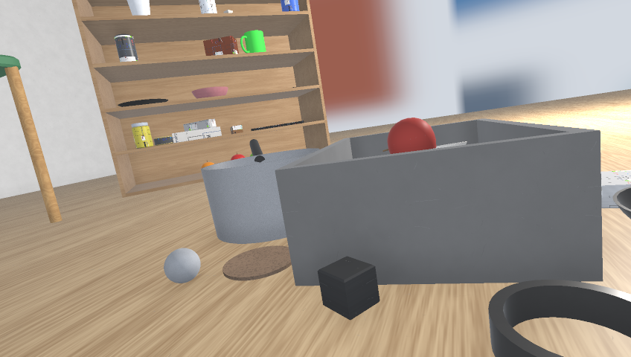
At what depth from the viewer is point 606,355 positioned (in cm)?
19.0

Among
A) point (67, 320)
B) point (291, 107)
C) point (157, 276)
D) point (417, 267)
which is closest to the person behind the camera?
point (417, 267)

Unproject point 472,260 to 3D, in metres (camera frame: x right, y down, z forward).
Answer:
(0.136, 0.071, 0.284)

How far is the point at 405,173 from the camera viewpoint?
284mm

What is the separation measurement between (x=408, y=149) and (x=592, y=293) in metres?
0.31

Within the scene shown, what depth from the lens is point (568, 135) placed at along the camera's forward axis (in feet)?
0.81

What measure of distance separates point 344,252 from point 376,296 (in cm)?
5.1

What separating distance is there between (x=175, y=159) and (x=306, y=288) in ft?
4.71

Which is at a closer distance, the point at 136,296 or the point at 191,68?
the point at 136,296

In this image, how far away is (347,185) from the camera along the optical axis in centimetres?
29.9

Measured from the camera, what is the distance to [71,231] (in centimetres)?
77.6

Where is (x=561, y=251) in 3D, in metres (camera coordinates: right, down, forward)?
(0.197, 0.058, 0.264)

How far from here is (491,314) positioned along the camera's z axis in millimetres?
205

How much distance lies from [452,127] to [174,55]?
4.561ft

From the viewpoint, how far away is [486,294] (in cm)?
26.7

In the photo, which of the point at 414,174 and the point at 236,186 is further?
the point at 236,186

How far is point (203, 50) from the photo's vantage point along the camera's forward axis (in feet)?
5.20
